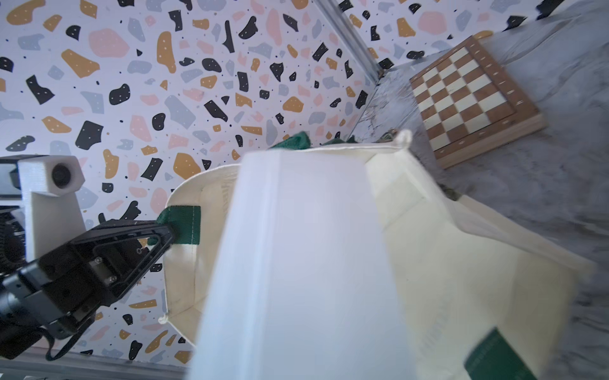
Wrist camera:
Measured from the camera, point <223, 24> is 497mm away.
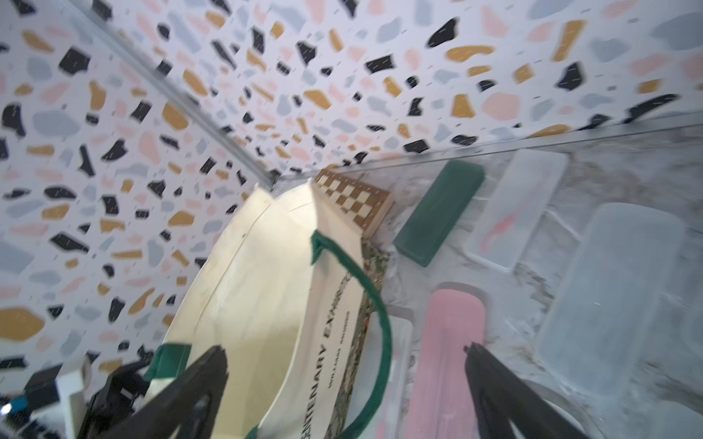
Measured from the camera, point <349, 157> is 667mm away.
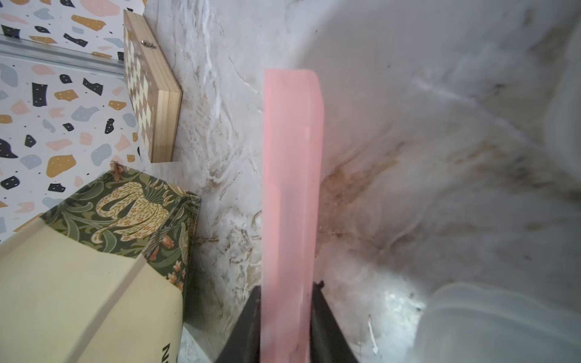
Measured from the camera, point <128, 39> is 344mm away.
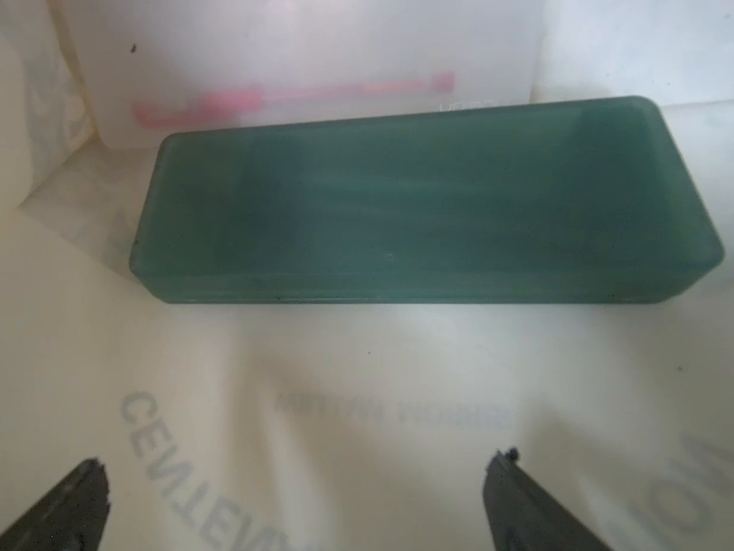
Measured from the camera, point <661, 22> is 183mm away.
